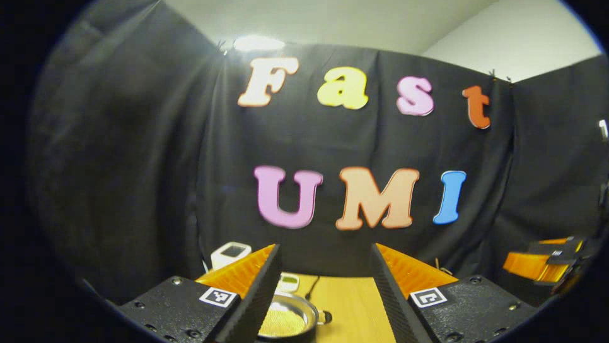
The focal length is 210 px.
1. Is pixel <469, 173> further away from the camera than pixel <333, 39>?
No.
2. What's the distance from my viewpoint to pixel <425, 131>?
74.3 cm.
3. Please report the distance between the lens and pixel <278, 100>.
83.7 cm.
4. How far is pixel <469, 173> from pixel <367, 110>?
60.3 cm.
5. Compute the depth of pixel <490, 124> in camera coordinates.
67.1 cm.
6. how far away is pixel <463, 74> from the camera in this shot
67.9 cm.
